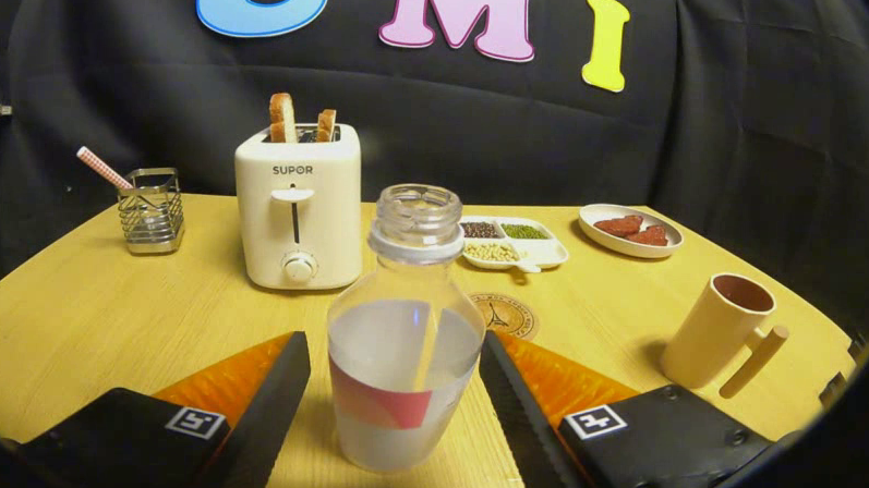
Jaw opening for the cream toaster (centimeters)?
around 11.4 centimeters
distance from camera to the cream toaster (centimeters)?
around 29.7 centimeters
Based on this photo, what's the distance between the round coaster at (507,315) and the cream toaster at (293,175) (centimeters)?
around 25.5 centimeters
Can you tell how far the small plate at (594,214) is from the camera (centimeters)?
around 61.7 centimeters
